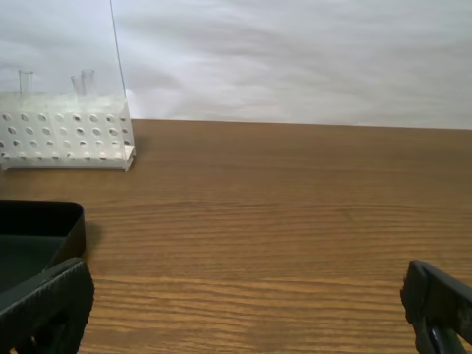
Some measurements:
Vertical direction in the photo, the white perforated rack at (61, 131) to the tray at (2, 239): down.
As viewed by the camera, the gripper fingers sit, relative to the tray at (2, 239), on the right.
The white perforated rack at (61, 131) is out of line with the gripper, and to fix that it must be moved in the image to the right.
